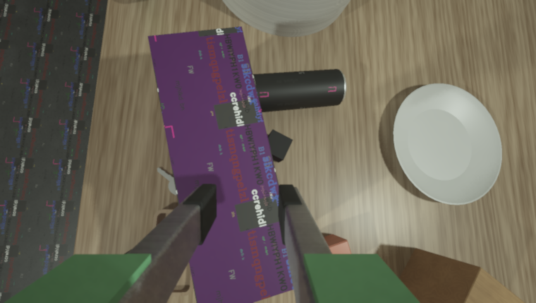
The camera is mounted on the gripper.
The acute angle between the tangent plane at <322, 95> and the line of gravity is 50°.
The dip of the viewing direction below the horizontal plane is 77°.
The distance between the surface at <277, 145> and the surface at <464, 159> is 33 cm.
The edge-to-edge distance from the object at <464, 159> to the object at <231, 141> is 21 cm.
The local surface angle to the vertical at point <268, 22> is 3°.
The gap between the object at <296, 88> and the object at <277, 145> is 3 cm.
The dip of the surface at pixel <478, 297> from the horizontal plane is 0°.
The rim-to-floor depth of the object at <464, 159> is 2 cm.
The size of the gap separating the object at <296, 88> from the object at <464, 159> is 9 cm.
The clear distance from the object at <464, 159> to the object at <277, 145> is 16 cm.
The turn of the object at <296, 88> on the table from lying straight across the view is 8°.
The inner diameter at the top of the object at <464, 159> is 19 cm.
